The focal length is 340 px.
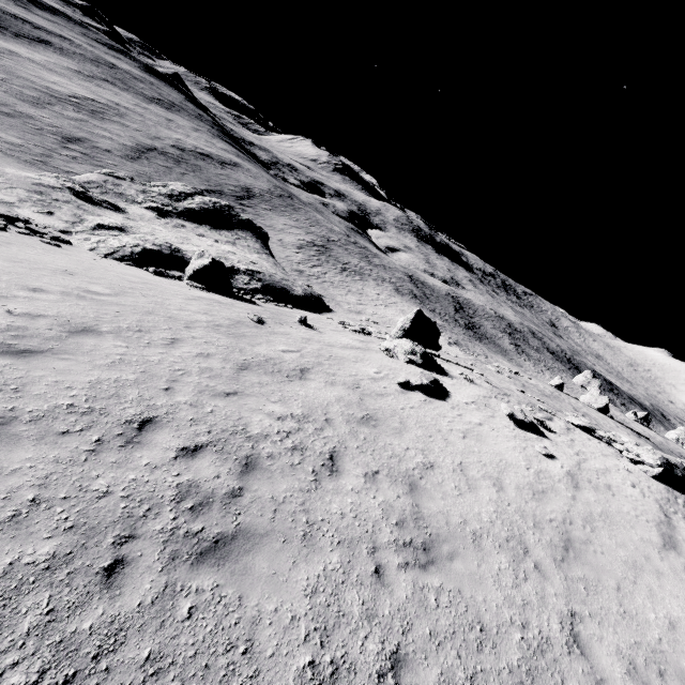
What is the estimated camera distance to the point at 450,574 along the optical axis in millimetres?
6688

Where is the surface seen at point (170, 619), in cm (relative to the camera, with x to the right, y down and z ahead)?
(-212, 341, 423)

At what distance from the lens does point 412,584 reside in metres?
6.14

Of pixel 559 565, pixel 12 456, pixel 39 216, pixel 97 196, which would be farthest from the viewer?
pixel 97 196

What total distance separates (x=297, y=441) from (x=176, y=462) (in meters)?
2.80

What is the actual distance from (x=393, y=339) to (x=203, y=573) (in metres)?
14.8

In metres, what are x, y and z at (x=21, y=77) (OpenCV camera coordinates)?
(-56.04, -46.31, 59.88)

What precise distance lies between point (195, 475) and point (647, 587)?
10.9 meters

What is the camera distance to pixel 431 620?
18.7 ft

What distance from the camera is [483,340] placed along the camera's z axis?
249 feet

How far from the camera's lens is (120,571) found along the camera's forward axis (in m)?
4.42

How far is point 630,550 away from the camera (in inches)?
365

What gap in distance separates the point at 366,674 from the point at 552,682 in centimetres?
351

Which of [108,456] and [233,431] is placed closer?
[108,456]

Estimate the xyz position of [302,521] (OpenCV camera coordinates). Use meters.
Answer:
(-0.74, 3.31, 6.33)

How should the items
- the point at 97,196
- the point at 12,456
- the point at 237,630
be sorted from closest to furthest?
the point at 237,630 < the point at 12,456 < the point at 97,196

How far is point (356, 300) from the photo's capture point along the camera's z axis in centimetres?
4741

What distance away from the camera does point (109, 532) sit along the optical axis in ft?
15.6

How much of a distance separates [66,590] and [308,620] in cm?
309

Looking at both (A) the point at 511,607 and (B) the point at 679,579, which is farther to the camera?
(B) the point at 679,579

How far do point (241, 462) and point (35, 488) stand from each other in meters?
3.10

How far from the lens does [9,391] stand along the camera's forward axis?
604 cm

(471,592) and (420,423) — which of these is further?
(420,423)
